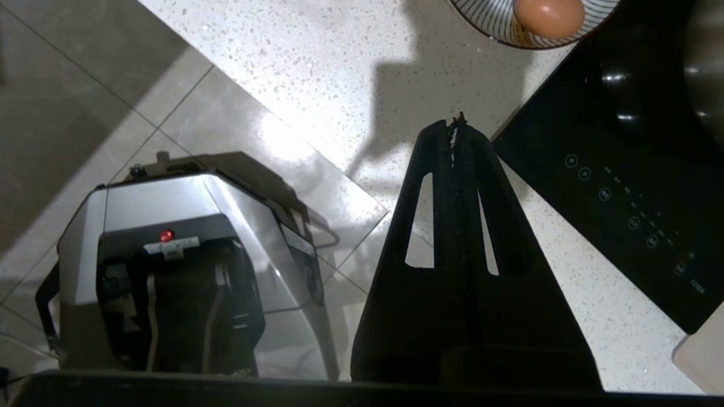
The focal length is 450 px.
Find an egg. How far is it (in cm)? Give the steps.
Pixel: (548, 7)
Opposite edges: (513, 10), (584, 10)
Apparent span = 584 - 513 = 71 px
Physical span ≈ 5.6 cm
Distance = focal length * physical span / apparent span = 450 * 5.6 / 71 = 35.5 cm
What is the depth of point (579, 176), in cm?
41.5
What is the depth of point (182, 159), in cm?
113.7
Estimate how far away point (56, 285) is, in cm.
95.7
